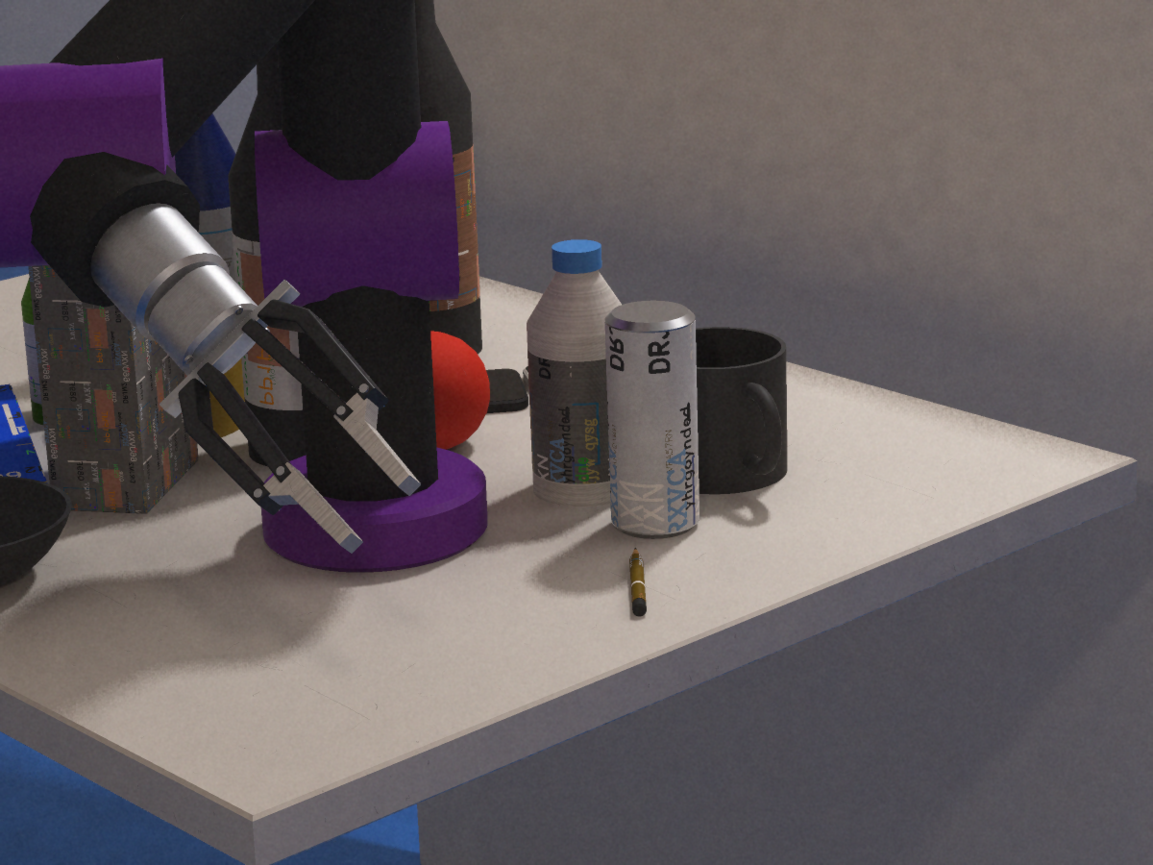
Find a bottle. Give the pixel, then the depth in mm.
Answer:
[571,380], 1758 mm

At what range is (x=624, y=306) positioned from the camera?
1719 millimetres

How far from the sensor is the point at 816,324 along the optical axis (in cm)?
221.1

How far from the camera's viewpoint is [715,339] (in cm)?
185.3

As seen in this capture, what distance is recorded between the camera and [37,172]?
4.767 ft

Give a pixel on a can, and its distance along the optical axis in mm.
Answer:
(652, 418), 1700 mm

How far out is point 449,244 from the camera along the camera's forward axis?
1.65m

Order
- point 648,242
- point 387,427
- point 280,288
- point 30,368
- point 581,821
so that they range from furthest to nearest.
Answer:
point 581,821, point 648,242, point 30,368, point 387,427, point 280,288

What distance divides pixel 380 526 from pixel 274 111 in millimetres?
294

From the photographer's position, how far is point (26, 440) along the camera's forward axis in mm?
1859

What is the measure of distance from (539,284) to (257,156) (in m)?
0.81

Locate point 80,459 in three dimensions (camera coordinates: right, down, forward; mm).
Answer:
(-306, 17, 1795)

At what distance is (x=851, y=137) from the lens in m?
2.14

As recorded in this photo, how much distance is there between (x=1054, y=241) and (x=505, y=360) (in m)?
0.39

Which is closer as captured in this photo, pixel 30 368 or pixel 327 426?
pixel 327 426

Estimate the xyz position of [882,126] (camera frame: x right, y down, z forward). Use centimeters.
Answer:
(22.2, -22.2, 211.0)

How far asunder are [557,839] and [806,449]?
84.2cm

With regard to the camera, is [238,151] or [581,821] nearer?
[238,151]

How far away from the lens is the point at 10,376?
207.4 cm
